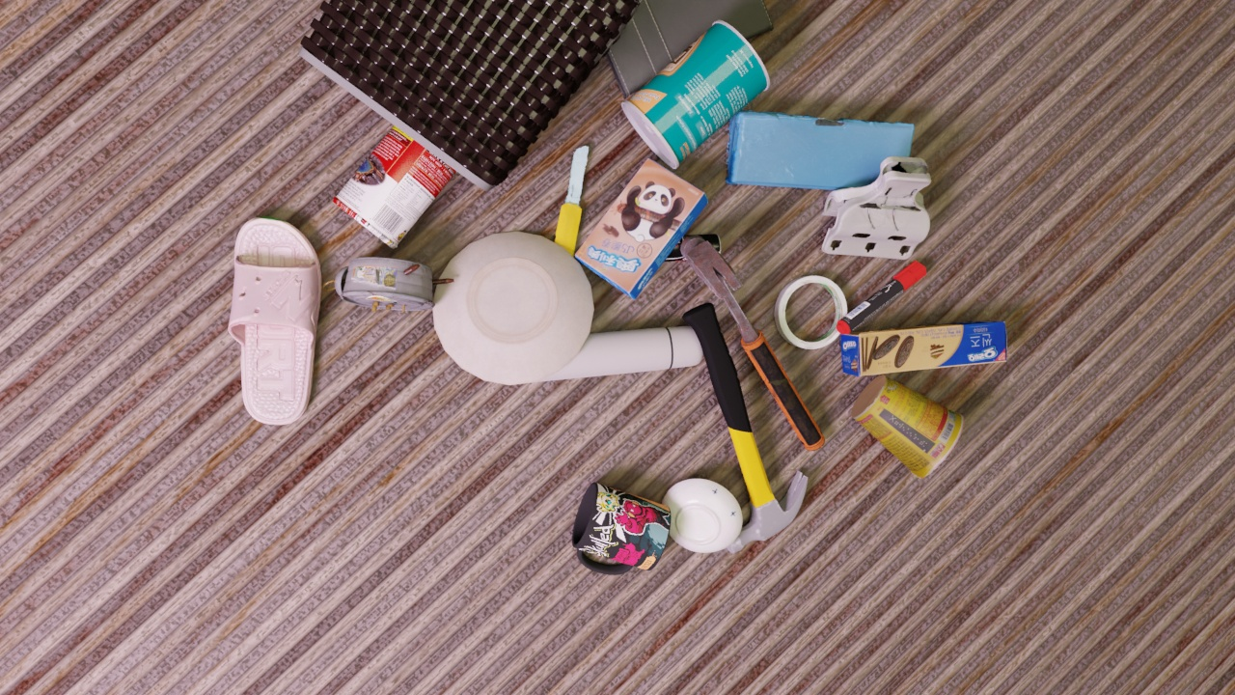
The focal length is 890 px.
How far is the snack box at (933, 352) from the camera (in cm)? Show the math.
Endpoints: (841, 356), (1007, 342)
True size ≈ 21.6 cm
Size in the image = √((1007 − 841)² + (356 − 342)²) = 167 px
Depth = focal length × true size / size in the image = 890 × 21.6 / 167 = 115.1 cm
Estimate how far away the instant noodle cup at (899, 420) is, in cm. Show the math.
Endpoints: (867, 384), (947, 456)
True size ≈ 13.8 cm
Size in the image = √((947 − 867)² + (456 − 384)²) = 108 px
Depth = focal length × true size / size in the image = 890 × 13.8 / 108 = 113.7 cm
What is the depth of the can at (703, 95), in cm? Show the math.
Endpoints: (643, 141), (752, 46)
True size ≈ 17.0 cm
Size in the image = √((752 − 643)² + (141 − 46)²) = 145 px
Depth = focal length × true size / size in the image = 890 × 17.0 / 145 = 104.3 cm
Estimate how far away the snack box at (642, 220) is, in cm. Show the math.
Endpoints: (682, 178), (603, 280)
True size ≈ 15.4 cm
Size in the image = √((682 − 603)² + (280 − 178)²) = 129 px
Depth = focal length × true size / size in the image = 890 × 15.4 / 129 = 106.2 cm
